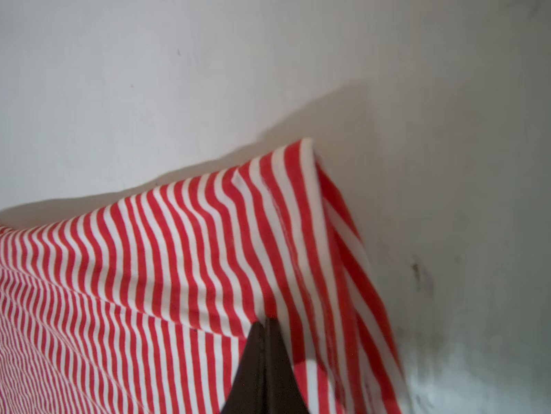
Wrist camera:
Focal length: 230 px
Which lies at the greater depth: pixel [125, 395] or pixel [398, 163]?
=> It's pixel [125, 395].
I'd like the distance from the camera to pixel [343, 127]. In inches, please. No need to be exact.
=> Its depth is about 3in.
Please tell me the depth of pixel [266, 383] as seen from the camera. In inches, please. No need to be exact.
=> Approximately 3in.
